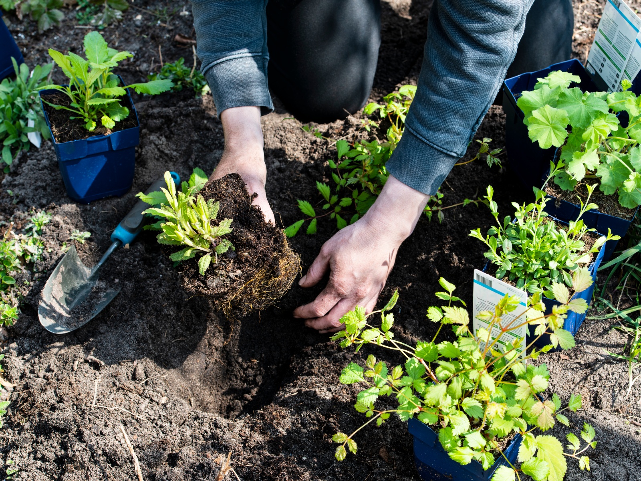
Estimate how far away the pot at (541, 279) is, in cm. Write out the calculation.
Edge pixels: (507, 216), (574, 333)
Physical size ~ 16.3 cm
Apparent size = sqrt((574 - 507)**2 + (333 - 216)**2) = 135 px
Focal length ~ 1400 px
Distance from the camera = focal length * physical size / apparent size = 1400 * 16.3 / 135 = 169.0 cm
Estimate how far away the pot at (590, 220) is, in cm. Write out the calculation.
Edge pixels: (544, 208), (624, 235)
Physical size ~ 10.7 cm
Apparent size = sqrt((624 - 544)**2 + (235 - 208)**2) = 84 px
Distance from the camera = focal length * physical size / apparent size = 1400 * 10.7 / 84 = 178.3 cm
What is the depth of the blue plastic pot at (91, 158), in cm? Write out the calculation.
Edge pixels: (57, 161), (139, 143)
Physical size ~ 11.3 cm
Apparent size = sqrt((139 - 57)**2 + (161 - 143)**2) = 84 px
Distance from the camera = focal length * physical size / apparent size = 1400 * 11.3 / 84 = 188.3 cm
